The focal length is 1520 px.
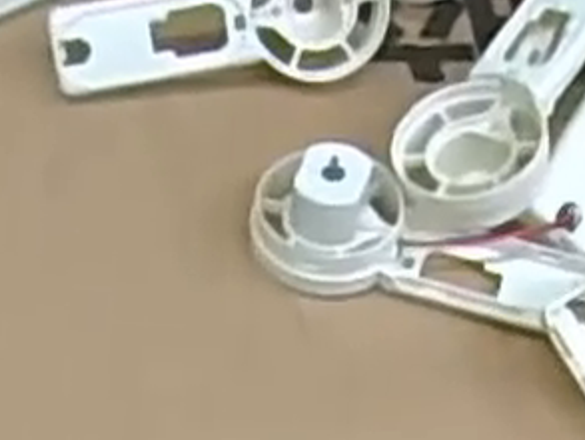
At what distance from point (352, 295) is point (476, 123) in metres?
0.058

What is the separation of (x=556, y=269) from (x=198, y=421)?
0.340ft

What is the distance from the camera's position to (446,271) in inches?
15.95

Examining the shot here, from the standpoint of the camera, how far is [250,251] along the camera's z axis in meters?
0.400

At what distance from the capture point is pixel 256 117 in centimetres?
42.8

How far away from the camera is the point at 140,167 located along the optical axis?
414 millimetres

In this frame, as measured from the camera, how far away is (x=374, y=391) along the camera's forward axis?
0.381m

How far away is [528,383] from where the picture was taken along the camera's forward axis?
391 millimetres

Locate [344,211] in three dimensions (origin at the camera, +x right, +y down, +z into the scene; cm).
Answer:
(1.3, -0.2, 39.2)

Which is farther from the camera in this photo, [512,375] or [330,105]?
[330,105]

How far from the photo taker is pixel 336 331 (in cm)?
38.9

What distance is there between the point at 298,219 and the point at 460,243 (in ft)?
0.145

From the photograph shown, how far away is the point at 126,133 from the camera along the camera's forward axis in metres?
0.420

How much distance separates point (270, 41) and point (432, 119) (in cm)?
5.5

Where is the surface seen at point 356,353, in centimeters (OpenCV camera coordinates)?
(1.6, 3.4, 38.7)

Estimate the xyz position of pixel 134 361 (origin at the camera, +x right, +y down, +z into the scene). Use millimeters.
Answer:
(-39, 35, 377)

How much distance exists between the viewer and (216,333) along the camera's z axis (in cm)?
38.5

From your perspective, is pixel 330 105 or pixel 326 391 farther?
pixel 330 105

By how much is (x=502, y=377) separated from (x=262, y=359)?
0.204ft

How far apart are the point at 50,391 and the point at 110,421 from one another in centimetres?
1.7
